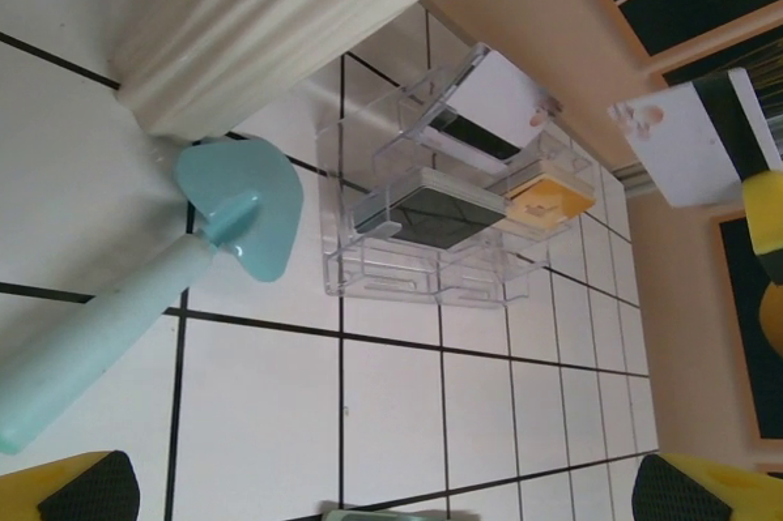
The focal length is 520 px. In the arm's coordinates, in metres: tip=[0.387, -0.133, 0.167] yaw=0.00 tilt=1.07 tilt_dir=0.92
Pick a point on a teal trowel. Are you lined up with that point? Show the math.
Teal trowel: at (209, 252)
Spot straight below the gripper: (77, 463)
Gap right in the image ≈ 0.028 m
Gap up in the image ≈ 0.086 m
Image right, in the arm's axes = (cos(yaw), sin(yaw)) = (cos(0.00), sin(0.00)) = (1.000, 0.000)
Image up, in the arm's axes = (-sin(yaw), cos(yaw)) = (0.000, 1.000)
Move = gap right · image right + gap up · image up = 0.028 · (1.000, 0.000) + 0.086 · (0.000, 1.000) = (0.028, 0.086) m
Target = tip + move = (0.387, -0.133) + (0.028, 0.086) = (0.415, -0.047) m
Distance to move = √(0.028² + 0.086²) = 0.090 m
Lined up (within 0.02 m)? 0.090 ≥ 0.02, so no
